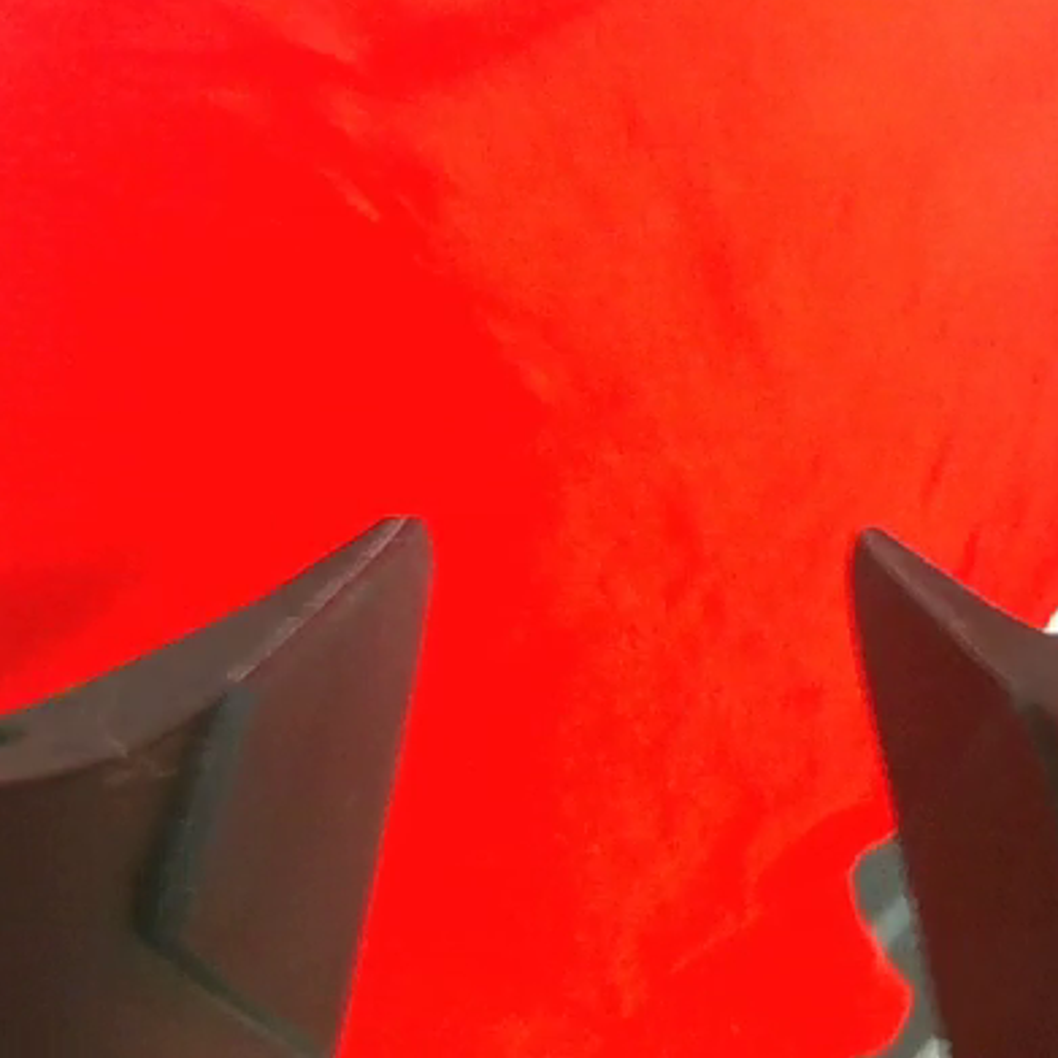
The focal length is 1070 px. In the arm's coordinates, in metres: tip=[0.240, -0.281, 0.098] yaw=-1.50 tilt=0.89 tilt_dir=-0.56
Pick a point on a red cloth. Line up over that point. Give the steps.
Red cloth: at (675, 174)
Going straight down, the gripper lands at: (407, 451)
Offset right in the picture: about 0.064 m
Offset up in the picture: about 0.054 m
Picture right, in the arm's axes = (cos(yaw), sin(yaw)) = (cos(-1.50), sin(-1.50)) = (0.071, -0.997)
Picture up, in the arm's axes = (-sin(yaw), cos(yaw)) = (0.997, 0.071)
Move = offset right * picture right + offset up * picture up = 0.064 * (0.071, -0.997) + 0.054 * (0.997, 0.071) = (0.058, -0.060) m
New position = tip + move = (0.240, -0.281) + (0.058, -0.060) = (0.298, -0.341) m
Length of the move = sqrt(0.058^2 + (-0.060)^2) = 0.083 m
Already lined up (within 0.02 m)? 0.083 >= 0.02, so no
